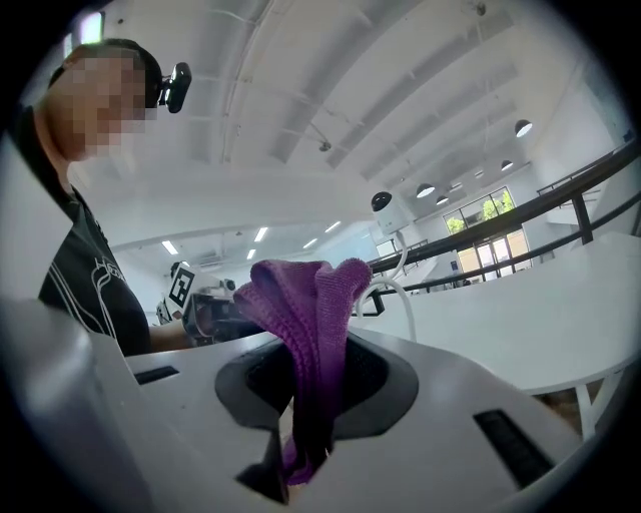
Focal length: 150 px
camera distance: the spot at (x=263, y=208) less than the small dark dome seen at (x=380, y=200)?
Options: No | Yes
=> No
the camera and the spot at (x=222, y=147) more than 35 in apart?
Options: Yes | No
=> Yes
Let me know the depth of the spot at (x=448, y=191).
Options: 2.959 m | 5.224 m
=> 5.224 m
